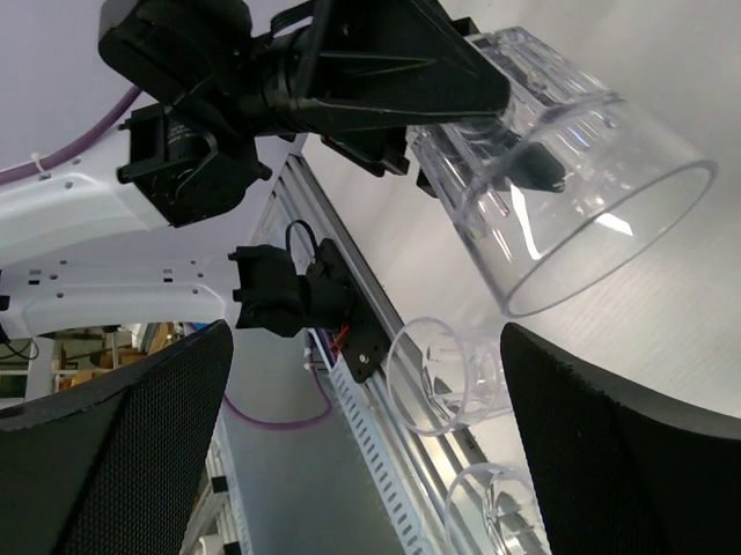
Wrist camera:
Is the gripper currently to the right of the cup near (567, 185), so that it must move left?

No.

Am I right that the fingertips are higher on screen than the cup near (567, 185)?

No.

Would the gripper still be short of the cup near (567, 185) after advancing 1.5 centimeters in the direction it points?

Yes.

